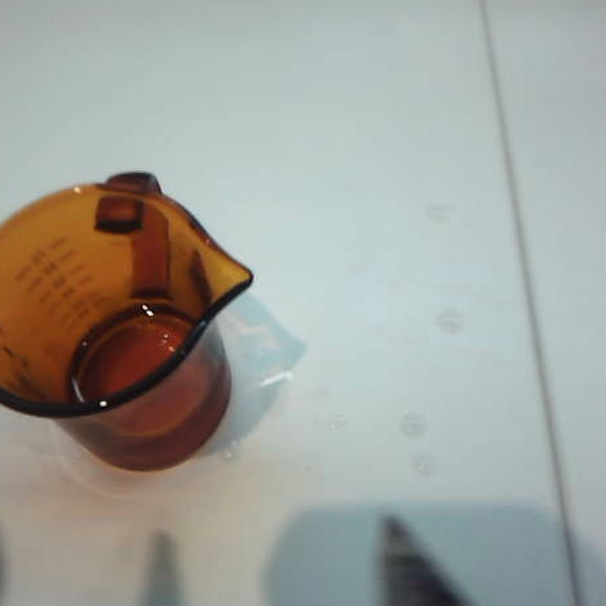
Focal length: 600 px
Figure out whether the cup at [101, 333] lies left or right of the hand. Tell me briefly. With respect to the fingers, the cup at [101, 333] is located on the left.
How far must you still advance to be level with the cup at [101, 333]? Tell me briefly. The along-axis distance from the fingertips to the cup at [101, 333] works out to 9 centimeters.
